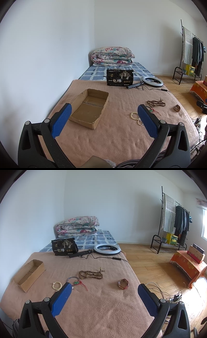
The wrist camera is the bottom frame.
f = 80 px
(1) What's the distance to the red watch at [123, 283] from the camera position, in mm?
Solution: 412
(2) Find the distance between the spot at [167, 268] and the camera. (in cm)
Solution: 105.0
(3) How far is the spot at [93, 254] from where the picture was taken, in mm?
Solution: 687
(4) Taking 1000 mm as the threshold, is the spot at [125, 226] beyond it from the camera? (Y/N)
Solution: Y
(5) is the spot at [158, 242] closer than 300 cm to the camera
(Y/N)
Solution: Y
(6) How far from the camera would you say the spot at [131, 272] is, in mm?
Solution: 507
